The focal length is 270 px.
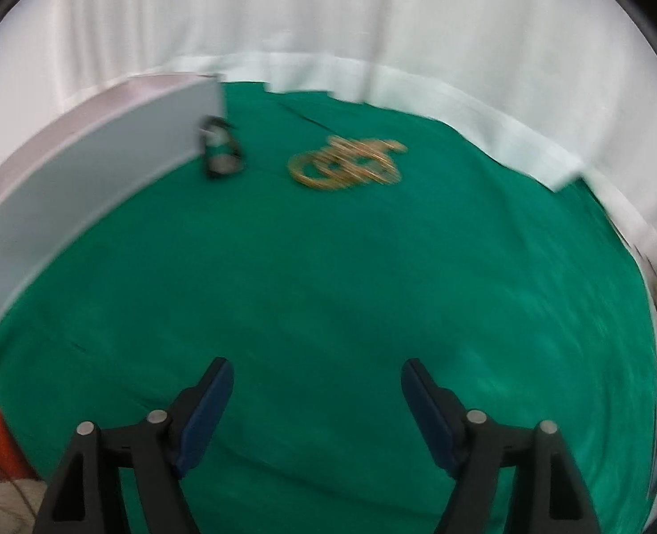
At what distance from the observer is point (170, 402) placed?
0.415ft

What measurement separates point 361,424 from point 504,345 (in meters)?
0.126

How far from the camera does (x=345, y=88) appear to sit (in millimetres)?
432

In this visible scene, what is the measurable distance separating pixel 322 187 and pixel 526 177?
38.4 cm

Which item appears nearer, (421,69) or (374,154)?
(374,154)

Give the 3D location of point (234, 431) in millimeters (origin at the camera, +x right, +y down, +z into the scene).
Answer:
(-51, 89, 123)

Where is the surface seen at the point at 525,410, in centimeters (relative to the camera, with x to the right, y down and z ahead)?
(14.4, 9.9, 13.8)

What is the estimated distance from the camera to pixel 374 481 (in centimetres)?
11.3

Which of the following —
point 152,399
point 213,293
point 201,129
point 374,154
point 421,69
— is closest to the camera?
point 152,399

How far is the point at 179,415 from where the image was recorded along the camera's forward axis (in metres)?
0.066

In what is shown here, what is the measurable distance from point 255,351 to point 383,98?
0.482 meters

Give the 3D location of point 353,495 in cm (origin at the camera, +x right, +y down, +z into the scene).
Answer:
(1.5, 12.1, 10.7)

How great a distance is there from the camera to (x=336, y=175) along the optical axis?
27.7 centimetres

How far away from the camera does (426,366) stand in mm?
159

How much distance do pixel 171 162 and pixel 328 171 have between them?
188mm

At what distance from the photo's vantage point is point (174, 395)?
130 millimetres

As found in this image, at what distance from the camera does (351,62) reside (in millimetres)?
391

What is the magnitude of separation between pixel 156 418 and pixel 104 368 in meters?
0.120

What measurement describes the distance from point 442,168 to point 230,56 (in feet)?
1.790

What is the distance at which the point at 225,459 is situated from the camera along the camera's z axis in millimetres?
112

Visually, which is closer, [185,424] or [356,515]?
[185,424]

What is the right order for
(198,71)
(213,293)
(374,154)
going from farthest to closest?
(198,71), (374,154), (213,293)

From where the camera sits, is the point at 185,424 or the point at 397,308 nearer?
the point at 185,424
